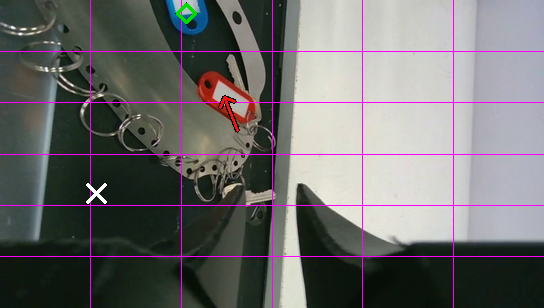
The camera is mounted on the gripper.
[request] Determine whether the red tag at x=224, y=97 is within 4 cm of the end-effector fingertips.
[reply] nope
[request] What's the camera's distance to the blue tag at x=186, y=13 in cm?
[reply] ~16.9 cm
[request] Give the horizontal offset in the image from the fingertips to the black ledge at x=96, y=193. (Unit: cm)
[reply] 9.2 cm to the left
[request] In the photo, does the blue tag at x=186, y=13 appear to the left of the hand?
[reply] yep
